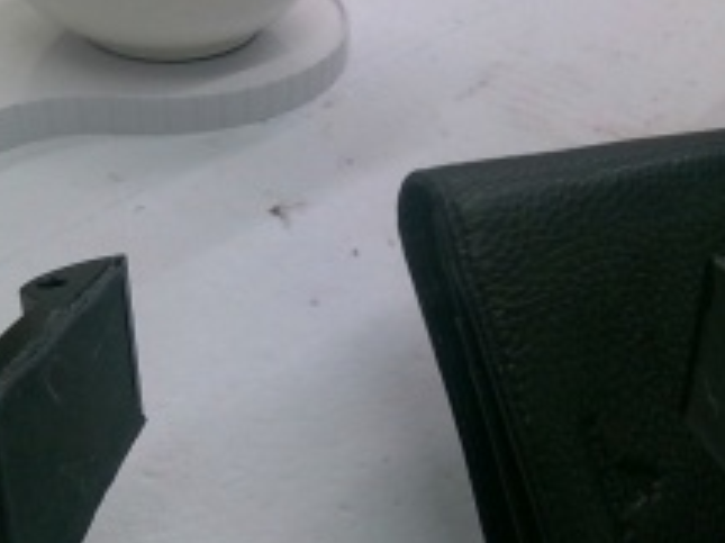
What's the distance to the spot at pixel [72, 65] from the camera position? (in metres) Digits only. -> 0.274
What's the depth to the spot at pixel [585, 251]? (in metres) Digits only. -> 0.150
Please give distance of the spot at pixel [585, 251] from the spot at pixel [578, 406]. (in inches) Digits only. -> 1.2
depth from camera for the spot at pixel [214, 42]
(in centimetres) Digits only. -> 27.3
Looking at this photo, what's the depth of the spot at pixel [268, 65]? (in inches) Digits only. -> 11.5
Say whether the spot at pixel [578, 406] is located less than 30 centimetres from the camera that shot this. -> Yes.
